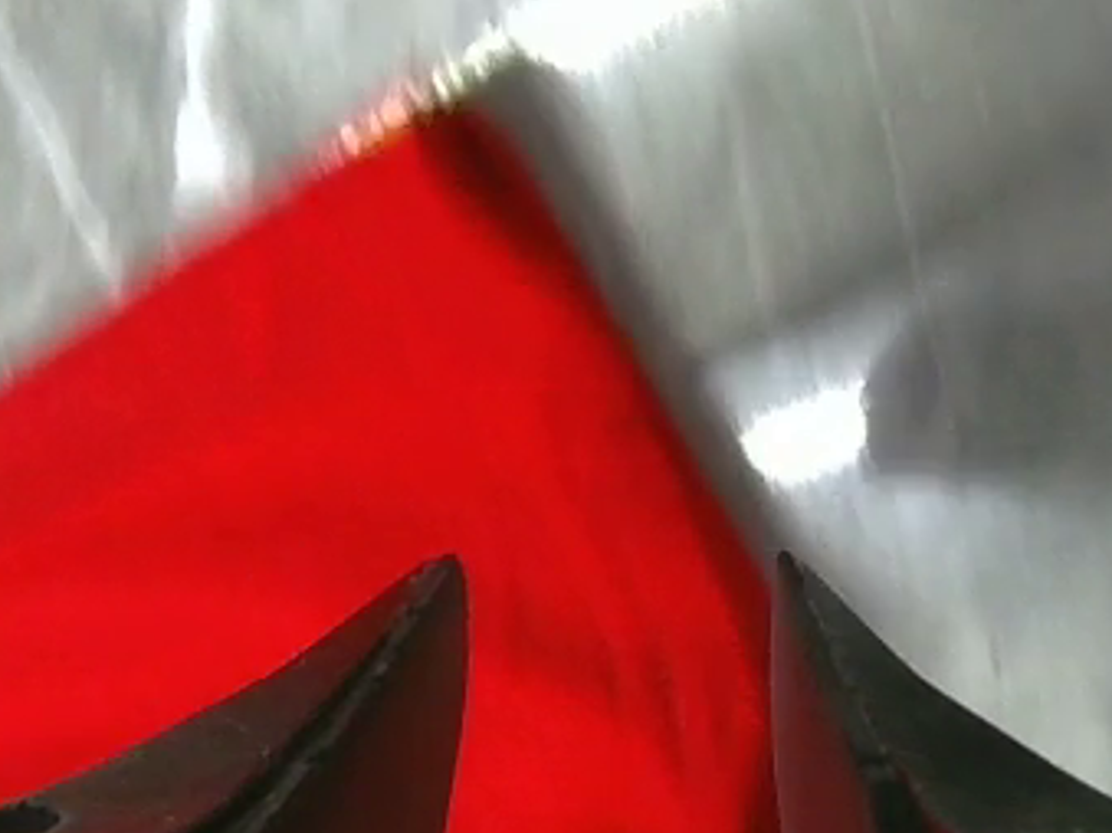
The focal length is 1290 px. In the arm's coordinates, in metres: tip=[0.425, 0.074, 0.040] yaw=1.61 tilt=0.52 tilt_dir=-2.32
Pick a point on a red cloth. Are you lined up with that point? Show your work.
Red cloth: at (382, 385)
Spot straight below the gripper: (692, 487)
Error right in the picture: about -0.045 m
Error up in the picture: about 0.009 m
Picture right, in the arm's axes = (cos(yaw), sin(yaw)) = (cos(1.61), sin(1.61)) = (-0.039, 0.999)
Picture up, in the arm's axes = (-sin(yaw), cos(yaw)) = (-0.999, -0.039)
Move = error right * picture right + error up * picture up = -0.045 * (-0.039, 0.999) + 0.009 * (-0.999, -0.039) = (-0.007, -0.045) m
Goal = tip + move = (0.425, 0.074) + (-0.007, -0.045) = (0.418, 0.029) m
Distance to move = sqrt((-0.007)^2 + (-0.045)^2) = 0.046 m
Lined up (within 0.02 m)? 0.046 >= 0.02, so no
